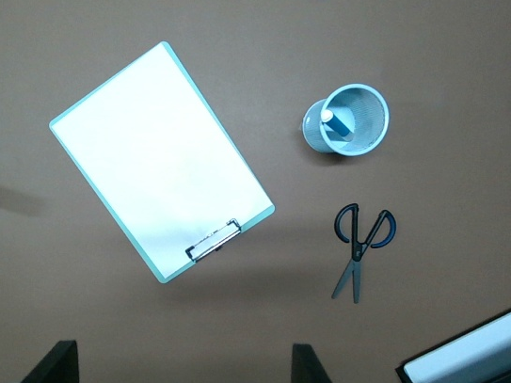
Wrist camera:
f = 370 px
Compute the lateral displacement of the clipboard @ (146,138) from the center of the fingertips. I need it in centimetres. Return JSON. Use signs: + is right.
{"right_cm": -8.7}
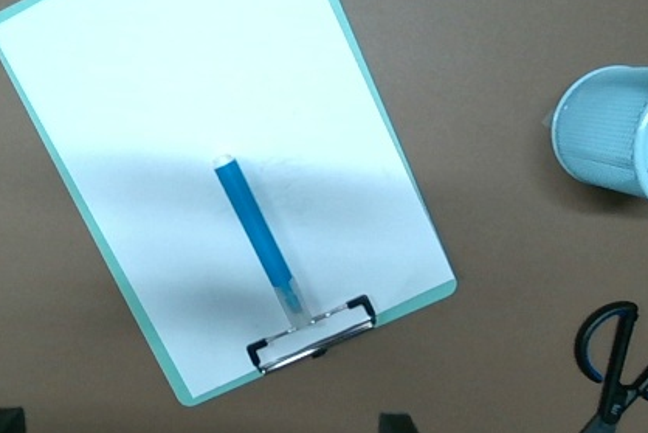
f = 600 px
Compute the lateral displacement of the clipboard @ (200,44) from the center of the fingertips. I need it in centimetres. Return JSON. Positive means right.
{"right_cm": -1.8}
